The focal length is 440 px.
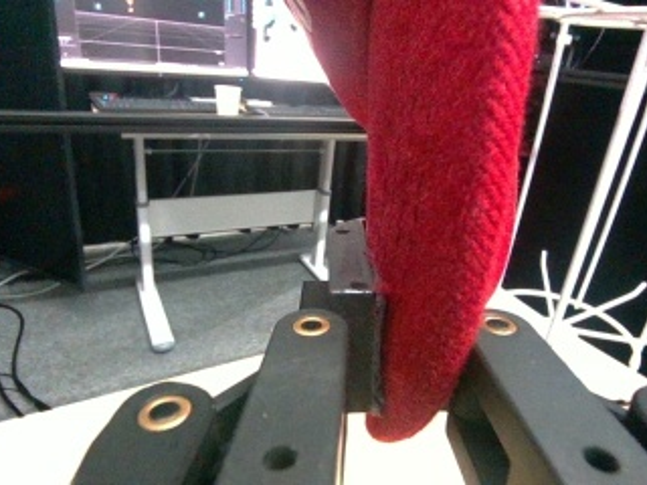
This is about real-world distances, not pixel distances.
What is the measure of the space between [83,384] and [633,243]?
5.273 feet

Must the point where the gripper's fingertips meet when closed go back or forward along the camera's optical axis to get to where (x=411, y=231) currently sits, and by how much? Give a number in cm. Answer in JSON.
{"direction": "back", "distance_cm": 4.3}

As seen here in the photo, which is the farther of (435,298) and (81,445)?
(81,445)

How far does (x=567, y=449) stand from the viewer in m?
0.050

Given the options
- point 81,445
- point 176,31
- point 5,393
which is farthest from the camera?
point 176,31

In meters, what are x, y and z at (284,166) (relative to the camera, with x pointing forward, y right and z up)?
(2.164, -0.190, 0.372)

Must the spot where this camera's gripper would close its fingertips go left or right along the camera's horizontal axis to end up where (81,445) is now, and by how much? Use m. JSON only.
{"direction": "left", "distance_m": 0.239}

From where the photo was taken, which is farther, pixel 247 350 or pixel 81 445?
pixel 247 350

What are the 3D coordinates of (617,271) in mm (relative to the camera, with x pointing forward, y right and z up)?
(1191, 823, -82)

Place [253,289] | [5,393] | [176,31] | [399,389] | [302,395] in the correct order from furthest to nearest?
[253,289] > [176,31] > [5,393] > [399,389] > [302,395]

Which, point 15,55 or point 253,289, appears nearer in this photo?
point 15,55

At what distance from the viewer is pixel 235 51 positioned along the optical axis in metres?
1.539

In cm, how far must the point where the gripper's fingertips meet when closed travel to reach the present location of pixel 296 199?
182.5

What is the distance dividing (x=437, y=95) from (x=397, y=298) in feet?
0.113

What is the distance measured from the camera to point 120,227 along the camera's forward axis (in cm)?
201.5

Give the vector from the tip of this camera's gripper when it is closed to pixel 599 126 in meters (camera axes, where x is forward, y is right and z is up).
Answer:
(1.082, 0.760, 0.333)

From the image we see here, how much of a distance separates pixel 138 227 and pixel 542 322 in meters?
1.405

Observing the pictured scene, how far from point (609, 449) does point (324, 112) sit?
155.2 centimetres

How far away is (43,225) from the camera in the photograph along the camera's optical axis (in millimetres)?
1519

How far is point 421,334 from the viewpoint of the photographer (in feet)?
0.244

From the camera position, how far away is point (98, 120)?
93.7cm

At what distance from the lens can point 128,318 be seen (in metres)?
1.623

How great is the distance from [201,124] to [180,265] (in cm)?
111.5

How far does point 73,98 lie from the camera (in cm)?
143.1

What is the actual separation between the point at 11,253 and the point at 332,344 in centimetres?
199.3

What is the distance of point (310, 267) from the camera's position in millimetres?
2101

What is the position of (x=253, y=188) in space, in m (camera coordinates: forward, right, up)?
(2.139, -0.334, 0.259)
